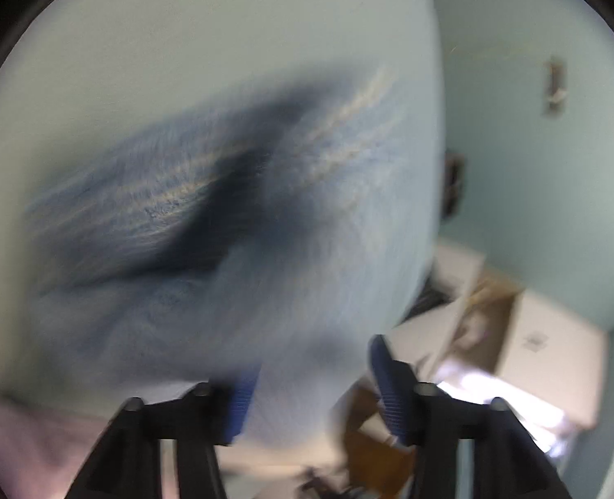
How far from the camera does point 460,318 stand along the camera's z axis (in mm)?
1328

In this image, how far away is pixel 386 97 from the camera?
322 mm

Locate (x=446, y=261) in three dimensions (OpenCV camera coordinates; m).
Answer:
(0.994, 0.067, 1.600)

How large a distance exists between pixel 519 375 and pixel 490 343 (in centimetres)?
38.3

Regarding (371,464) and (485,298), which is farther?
(485,298)

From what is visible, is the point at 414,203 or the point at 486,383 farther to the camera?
the point at 486,383

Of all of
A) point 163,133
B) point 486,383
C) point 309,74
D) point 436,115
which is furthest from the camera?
point 486,383

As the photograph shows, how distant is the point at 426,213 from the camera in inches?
26.86

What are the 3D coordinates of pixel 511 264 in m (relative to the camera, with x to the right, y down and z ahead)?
(1.473, 0.068, 1.377)

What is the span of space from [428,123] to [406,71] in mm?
177

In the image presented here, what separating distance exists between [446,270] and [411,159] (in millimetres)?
1361

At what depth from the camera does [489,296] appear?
62.77 inches

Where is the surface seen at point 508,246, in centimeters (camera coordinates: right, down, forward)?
(138.6, -5.4, 133.1)

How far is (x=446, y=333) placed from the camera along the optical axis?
4.164 feet

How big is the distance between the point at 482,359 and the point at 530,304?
572 mm

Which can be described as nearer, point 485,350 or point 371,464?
point 371,464

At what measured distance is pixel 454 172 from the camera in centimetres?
125.9

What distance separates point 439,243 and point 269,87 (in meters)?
1.85

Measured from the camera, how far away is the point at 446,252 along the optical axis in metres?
1.65

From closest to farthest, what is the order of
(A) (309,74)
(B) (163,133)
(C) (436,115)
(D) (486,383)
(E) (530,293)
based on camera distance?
(B) (163,133)
(A) (309,74)
(C) (436,115)
(D) (486,383)
(E) (530,293)

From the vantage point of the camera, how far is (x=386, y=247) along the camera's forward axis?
48.8 centimetres

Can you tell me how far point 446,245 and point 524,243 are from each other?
620mm

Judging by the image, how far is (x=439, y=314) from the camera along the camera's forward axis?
1.36 m
